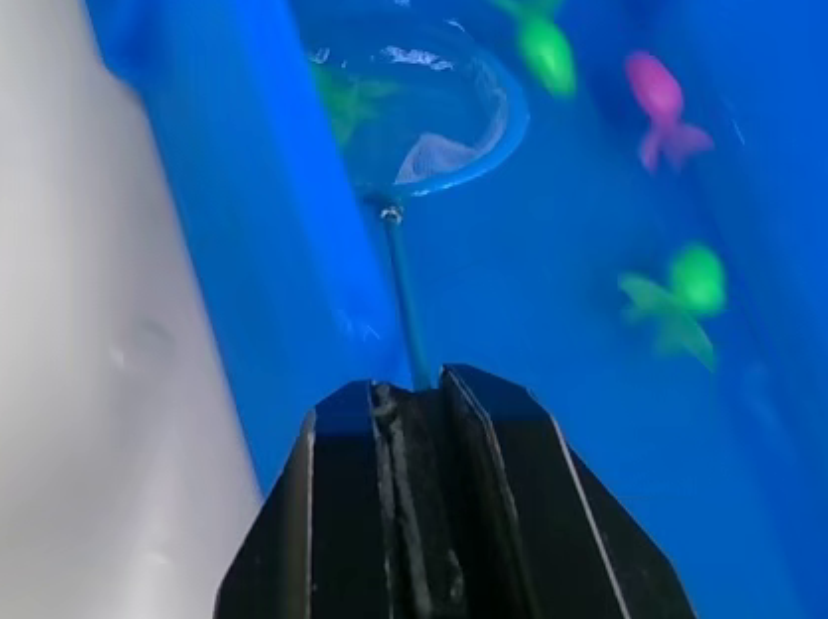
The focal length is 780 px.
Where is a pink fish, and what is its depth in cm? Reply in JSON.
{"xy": [656, 92], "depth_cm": 24.3}
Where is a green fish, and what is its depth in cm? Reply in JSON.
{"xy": [547, 54], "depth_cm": 22.7}
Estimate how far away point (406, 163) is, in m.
0.194
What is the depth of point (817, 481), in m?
0.239
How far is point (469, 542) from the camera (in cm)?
6.9
